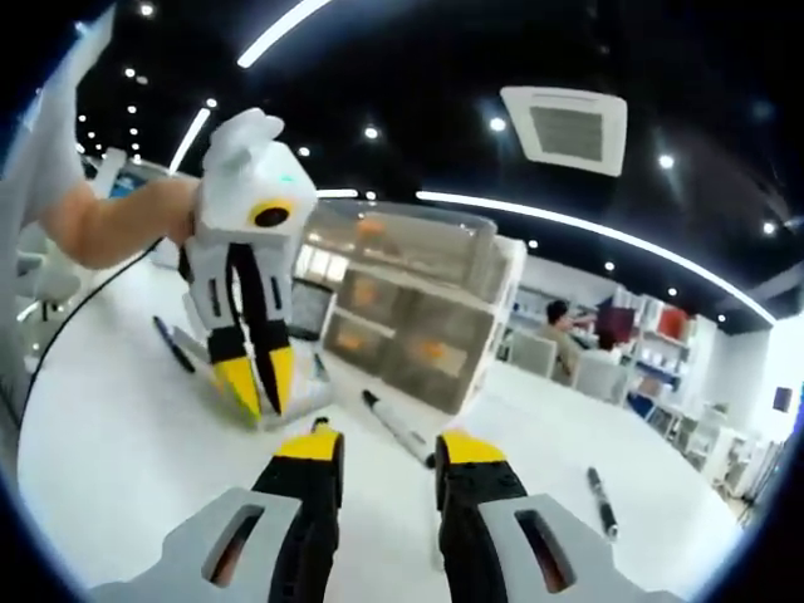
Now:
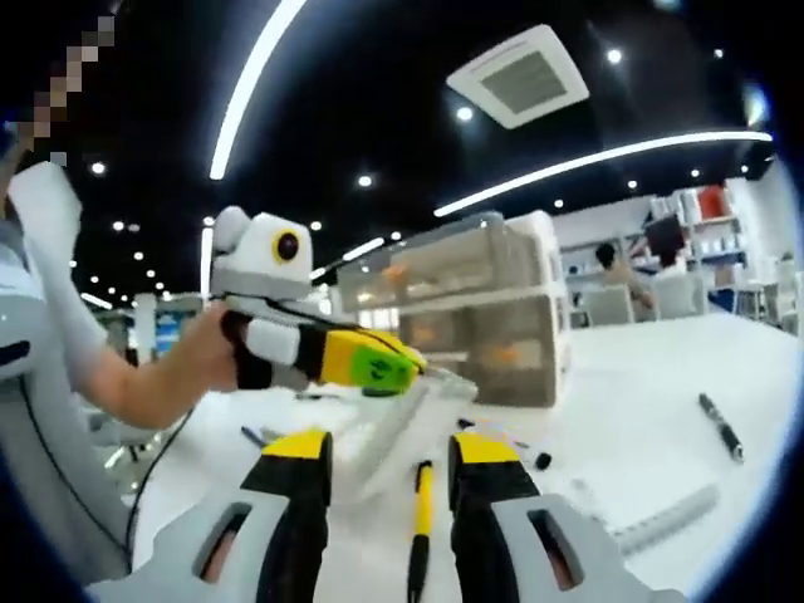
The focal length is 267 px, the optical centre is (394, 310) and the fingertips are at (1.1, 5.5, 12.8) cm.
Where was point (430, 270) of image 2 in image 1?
[401, 242]
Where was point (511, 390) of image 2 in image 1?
[423, 384]
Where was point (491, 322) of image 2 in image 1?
[431, 314]
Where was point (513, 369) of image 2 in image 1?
[432, 367]
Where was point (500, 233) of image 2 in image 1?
[487, 242]
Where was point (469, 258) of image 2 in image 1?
[446, 249]
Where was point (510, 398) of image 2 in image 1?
[419, 391]
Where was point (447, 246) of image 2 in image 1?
[431, 230]
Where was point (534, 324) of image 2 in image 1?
[469, 336]
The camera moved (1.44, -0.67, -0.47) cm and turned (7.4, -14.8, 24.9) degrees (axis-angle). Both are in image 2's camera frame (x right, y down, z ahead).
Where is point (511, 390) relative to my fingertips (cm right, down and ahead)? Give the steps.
Match in image 1: (423, 384)
Lens distortion: too large to triangulate
Estimated depth ≈ 29.3 cm
Right of the camera ≈ 14.4 cm
Down from the camera ≈ 9.7 cm
From the fingertips = (right, down, depth) - fingertips = (14.4, 9.7, 29.3) - (1.1, 5.5, 12.8) = (13.3, 4.2, 16.5) cm
Between the fingers? no
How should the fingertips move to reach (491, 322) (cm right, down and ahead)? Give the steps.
Match in image 1: (431, 314)
Lens distortion: too large to triangulate
Estimated depth ≈ 30.8 cm
Right of the camera ≈ 11.8 cm
Down from the camera ≈ 1.4 cm
From the fingertips = (right, down, depth) - fingertips = (11.8, 1.4, 30.8) - (1.1, 5.5, 12.8) = (10.7, -4.1, 18.0) cm
Between the fingers? no
